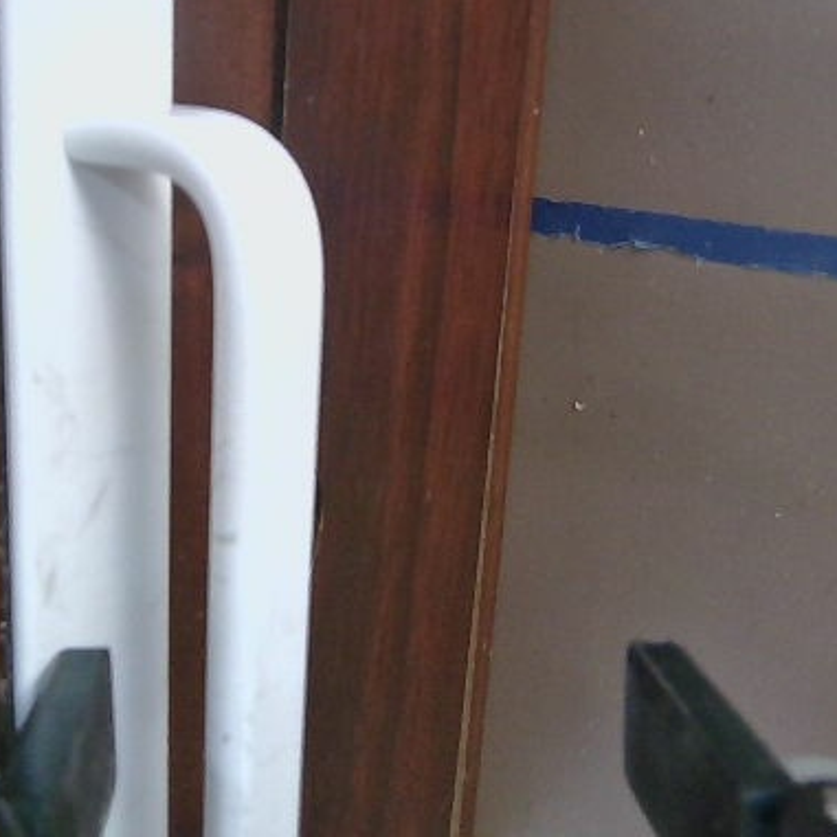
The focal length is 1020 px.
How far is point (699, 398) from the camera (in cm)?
24.9
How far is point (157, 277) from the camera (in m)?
0.140
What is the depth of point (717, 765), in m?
0.116
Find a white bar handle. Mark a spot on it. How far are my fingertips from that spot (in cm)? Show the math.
Where the fingertips would meet: at (363, 681), depth ≈ 16.0 cm
White bar handle: at (91, 124), depth ≈ 12.3 cm
Ahead = object depth - fingertip depth = 12.3 - 16.0 = -3.7 cm
Right of the fingertips ≈ -3.6 cm
Down from the fingertips ≈ -8.1 cm
Total distance = sqrt(ahead^2 + right^2 + down^2) = sqrt((-3.7)^2 + (-3.6)^2 + (-8.1)^2) = 9.6 cm
